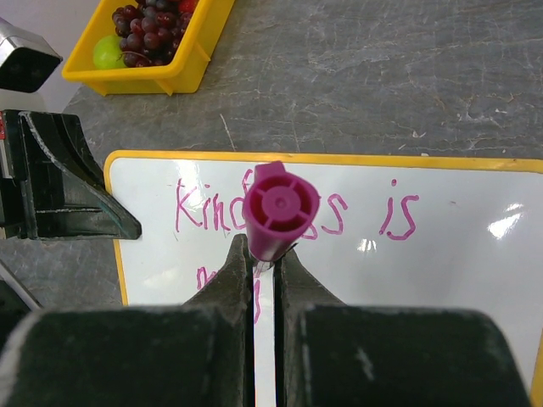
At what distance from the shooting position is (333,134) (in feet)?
1.179

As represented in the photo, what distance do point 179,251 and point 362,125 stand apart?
22.7cm

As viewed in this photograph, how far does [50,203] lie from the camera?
0.266 meters

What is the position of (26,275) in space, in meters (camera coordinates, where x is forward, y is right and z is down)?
(0.464, -0.345, 0.102)

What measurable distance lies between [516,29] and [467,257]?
0.295 meters

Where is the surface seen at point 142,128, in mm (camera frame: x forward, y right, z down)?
(488, -189, -112)

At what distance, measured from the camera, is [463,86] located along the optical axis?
0.323 meters

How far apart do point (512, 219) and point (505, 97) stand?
0.215 m

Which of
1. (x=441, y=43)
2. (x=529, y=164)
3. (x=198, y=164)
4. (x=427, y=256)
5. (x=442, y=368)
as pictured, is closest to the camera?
(x=442, y=368)

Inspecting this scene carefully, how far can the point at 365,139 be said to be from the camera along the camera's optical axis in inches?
13.47

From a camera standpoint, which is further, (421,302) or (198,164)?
(198,164)

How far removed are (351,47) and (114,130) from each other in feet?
1.205

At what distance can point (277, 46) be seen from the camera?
44.2 centimetres

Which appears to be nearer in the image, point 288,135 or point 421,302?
point 421,302

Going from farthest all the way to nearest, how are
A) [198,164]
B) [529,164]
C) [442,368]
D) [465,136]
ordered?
[465,136] → [198,164] → [529,164] → [442,368]

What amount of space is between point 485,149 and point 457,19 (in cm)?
16.3

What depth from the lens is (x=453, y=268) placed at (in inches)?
6.58

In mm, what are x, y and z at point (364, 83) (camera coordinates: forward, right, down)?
(368, 105, -134)

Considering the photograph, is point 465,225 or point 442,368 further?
point 465,225

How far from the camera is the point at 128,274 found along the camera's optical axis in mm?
280

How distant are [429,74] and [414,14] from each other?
89mm

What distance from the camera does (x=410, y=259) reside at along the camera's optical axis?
6.94 inches

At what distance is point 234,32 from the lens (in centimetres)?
48.7
